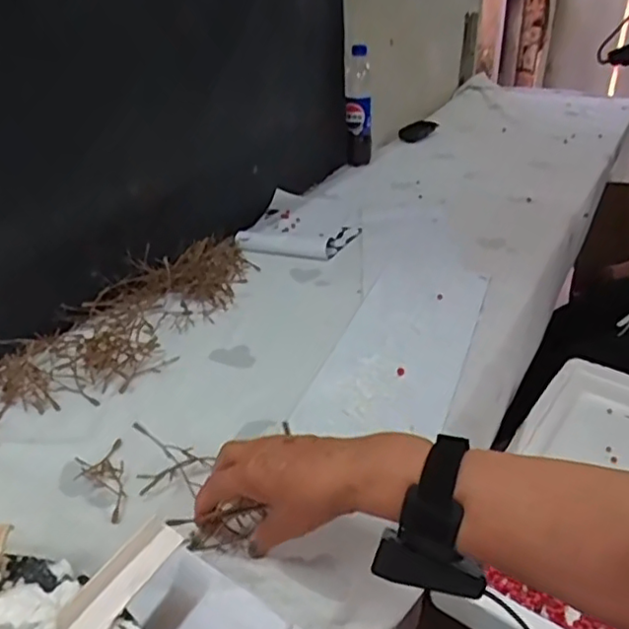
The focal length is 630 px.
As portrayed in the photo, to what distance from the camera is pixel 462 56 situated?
1.672 metres

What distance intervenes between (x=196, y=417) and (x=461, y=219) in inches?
24.03

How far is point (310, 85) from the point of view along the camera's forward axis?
1.103m

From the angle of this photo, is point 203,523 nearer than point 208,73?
Yes

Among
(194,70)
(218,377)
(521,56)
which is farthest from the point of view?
(521,56)

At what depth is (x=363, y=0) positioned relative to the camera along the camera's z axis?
1275 mm

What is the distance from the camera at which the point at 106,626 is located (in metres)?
0.361

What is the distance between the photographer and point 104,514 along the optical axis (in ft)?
1.656

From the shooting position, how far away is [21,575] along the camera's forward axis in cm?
39.6

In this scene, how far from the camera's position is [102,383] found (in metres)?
0.666

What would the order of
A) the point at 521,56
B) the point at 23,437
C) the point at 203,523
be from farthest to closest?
the point at 521,56 > the point at 23,437 > the point at 203,523

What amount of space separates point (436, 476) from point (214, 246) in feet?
2.002

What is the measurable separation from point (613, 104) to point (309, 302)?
132.0 centimetres

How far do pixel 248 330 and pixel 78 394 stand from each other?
20.9 cm

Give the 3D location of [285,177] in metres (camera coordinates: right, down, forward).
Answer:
(-0.051, -0.240, 1.114)

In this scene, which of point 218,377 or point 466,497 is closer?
point 466,497

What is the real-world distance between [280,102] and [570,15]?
146.9cm

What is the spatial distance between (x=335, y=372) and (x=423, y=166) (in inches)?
27.93

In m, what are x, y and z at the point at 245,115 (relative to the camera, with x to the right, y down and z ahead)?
(-0.110, -0.319, 1.016)

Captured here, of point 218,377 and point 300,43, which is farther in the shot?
point 300,43

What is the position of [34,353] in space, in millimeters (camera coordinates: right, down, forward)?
(-307, 43, 693)

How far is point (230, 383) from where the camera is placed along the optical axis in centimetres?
67.6

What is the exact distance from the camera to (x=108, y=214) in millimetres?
827
